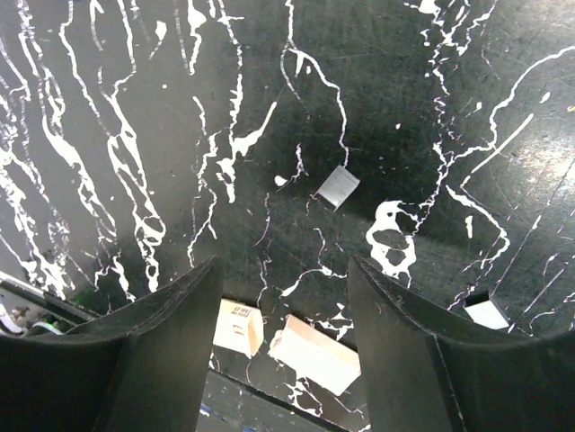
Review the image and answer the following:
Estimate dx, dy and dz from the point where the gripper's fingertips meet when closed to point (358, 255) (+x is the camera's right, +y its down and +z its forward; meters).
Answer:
(0.039, -0.001, 0.036)

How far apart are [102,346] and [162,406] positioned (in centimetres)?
3.3

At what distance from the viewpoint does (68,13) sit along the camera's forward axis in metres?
0.180

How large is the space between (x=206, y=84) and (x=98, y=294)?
0.786 feet

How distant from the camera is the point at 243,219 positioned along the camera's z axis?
204 mm

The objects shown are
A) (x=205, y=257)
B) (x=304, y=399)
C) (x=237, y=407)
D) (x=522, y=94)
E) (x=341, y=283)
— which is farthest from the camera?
(x=237, y=407)

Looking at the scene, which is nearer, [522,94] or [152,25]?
[522,94]

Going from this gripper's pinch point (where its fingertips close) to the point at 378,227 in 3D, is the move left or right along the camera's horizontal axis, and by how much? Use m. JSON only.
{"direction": "right", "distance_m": 0.046}

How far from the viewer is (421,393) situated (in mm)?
70

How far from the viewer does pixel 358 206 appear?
0.561 ft

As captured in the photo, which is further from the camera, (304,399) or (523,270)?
(304,399)

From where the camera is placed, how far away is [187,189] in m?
0.209

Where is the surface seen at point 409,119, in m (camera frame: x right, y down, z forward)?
(0.049, -0.041, 0.142)

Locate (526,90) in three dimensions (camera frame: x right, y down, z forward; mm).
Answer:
(84, -45, 122)

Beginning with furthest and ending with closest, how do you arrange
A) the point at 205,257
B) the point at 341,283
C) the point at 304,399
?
1. the point at 304,399
2. the point at 205,257
3. the point at 341,283

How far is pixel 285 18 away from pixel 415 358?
13.2 centimetres

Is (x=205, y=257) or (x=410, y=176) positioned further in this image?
(x=205, y=257)

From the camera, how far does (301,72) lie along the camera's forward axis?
15.0cm

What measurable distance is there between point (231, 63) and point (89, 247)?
0.680 ft

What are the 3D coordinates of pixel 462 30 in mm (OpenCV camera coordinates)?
(60, -66, 121)

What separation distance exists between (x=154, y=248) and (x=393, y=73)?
19.4cm

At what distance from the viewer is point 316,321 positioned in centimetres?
22.3

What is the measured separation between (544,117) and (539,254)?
0.059m

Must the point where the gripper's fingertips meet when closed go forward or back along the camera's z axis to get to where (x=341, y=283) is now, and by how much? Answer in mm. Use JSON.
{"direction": "forward", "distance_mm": 50}

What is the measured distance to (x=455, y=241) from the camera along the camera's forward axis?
0.160m

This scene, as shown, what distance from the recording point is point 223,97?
0.557 feet

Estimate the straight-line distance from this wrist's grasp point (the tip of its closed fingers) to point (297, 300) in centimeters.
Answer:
7.7
